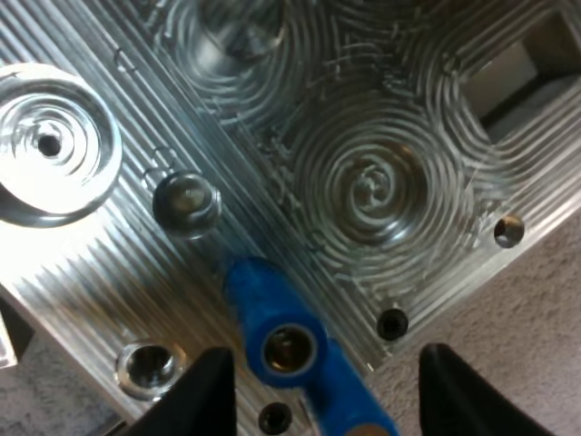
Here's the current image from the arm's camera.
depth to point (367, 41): 15.3 cm
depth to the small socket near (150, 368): 15.7 cm
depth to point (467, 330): 24.5 cm
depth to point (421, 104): 16.0 cm
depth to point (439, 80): 16.0 cm
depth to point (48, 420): 21.0 cm
